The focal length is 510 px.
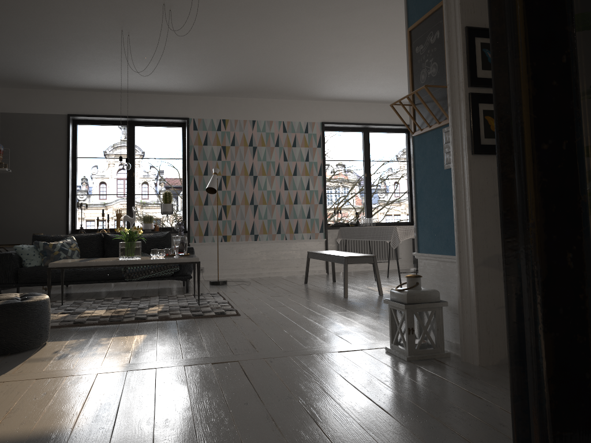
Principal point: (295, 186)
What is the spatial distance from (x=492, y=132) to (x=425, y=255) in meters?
0.92

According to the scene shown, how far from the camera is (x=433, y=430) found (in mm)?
1952

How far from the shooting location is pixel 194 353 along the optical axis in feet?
10.7

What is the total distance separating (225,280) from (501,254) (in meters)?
5.17

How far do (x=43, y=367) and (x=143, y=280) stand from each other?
3345 millimetres

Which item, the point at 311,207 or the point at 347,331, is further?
the point at 311,207

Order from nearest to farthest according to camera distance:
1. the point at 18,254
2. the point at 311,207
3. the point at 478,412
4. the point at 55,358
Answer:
the point at 478,412 < the point at 55,358 < the point at 18,254 < the point at 311,207

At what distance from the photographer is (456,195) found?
2.99 metres

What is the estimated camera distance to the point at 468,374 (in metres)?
2.67

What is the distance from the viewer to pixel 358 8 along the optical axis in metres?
5.19

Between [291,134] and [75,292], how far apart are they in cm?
416

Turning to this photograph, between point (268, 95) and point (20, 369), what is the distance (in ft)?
20.2

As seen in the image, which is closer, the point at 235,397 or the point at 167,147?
the point at 235,397

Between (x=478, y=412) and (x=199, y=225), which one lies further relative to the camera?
(x=199, y=225)

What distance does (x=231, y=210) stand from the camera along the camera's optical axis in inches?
330

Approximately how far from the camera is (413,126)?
355 cm

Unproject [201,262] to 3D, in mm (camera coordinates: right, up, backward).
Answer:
(-1511, -1220, -8179)

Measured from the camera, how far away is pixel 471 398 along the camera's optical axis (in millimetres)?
2299

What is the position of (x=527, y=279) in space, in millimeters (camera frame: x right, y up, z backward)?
(225, -90, -495)

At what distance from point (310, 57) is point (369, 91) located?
201cm

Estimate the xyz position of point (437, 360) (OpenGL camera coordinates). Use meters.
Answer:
(0.82, -1.01, -2.97)

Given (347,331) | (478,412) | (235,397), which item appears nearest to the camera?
(478,412)

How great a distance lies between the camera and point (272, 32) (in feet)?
18.9
